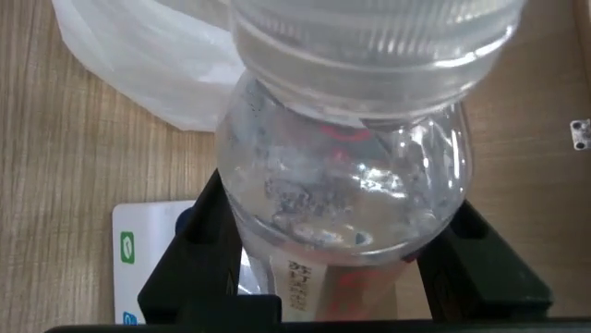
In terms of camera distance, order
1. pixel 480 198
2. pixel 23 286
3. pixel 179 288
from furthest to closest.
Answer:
pixel 480 198 > pixel 23 286 > pixel 179 288

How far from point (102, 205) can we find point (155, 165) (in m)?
0.042

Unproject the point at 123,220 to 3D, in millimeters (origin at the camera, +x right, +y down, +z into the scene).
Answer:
(-96, 31, 167)

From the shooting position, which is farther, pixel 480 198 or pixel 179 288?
pixel 480 198

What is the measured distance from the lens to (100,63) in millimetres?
167

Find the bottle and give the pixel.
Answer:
[342, 185]

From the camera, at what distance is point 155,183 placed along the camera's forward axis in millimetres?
207

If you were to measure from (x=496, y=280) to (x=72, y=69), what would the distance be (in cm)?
22.8

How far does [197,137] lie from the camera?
0.782 feet

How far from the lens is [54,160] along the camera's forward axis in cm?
16.8

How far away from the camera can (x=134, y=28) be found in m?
0.139

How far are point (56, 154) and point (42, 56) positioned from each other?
0.056 m

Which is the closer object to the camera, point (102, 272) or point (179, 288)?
point (179, 288)

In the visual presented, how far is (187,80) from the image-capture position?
0.536 ft

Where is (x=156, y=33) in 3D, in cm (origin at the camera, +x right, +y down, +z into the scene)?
(-6.5, -6.1, 14.0)

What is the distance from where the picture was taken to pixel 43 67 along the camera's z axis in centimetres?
17.0

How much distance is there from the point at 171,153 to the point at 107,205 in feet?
0.181

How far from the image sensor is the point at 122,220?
167mm
